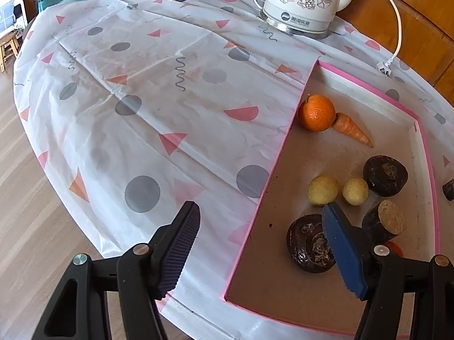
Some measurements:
Can you estimate how wide the small orange seen at (317, 114) actually is? In mm, please. Just the number.
40

Is the small orange seen at (317, 114) nearer to the camera than the pink-rimmed tray, or the other way round?
pink-rimmed tray

How far away does the carrot sit from the point where this was shot? In mm, please. Just the number.
236

